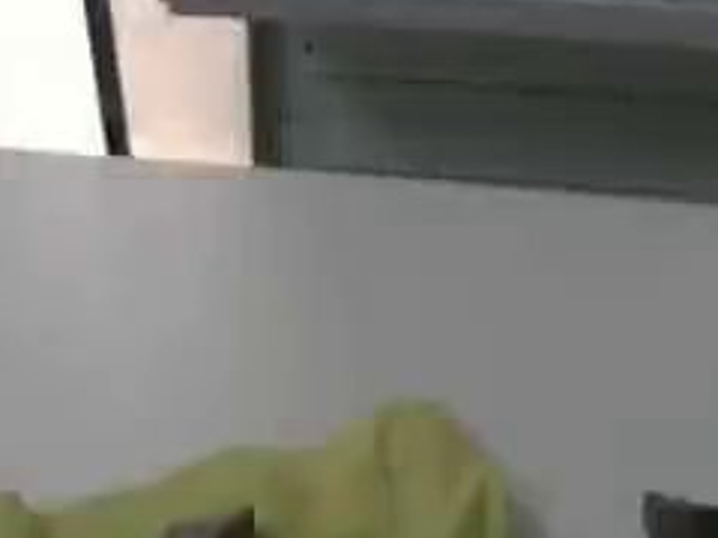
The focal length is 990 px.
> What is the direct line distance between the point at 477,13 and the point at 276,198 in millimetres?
557 mm
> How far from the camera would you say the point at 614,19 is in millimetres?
871 mm
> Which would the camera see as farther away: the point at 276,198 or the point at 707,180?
the point at 707,180
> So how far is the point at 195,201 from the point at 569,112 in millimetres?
957 mm
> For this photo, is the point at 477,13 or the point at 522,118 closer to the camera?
the point at 477,13
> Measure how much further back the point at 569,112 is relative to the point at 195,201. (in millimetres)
879 mm
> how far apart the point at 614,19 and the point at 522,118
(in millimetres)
418 mm
